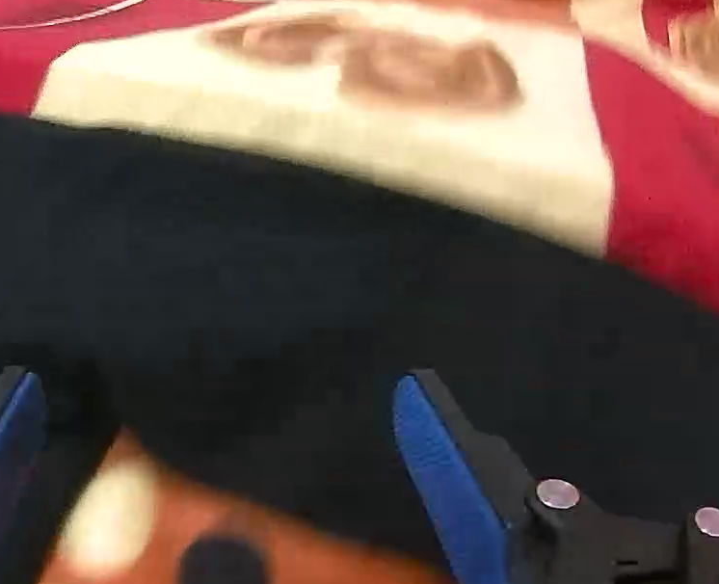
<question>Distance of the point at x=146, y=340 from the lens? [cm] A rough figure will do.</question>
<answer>about 17 cm</answer>
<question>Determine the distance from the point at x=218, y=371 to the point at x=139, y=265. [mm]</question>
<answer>about 48 mm</answer>
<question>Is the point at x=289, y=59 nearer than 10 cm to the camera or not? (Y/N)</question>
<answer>N</answer>
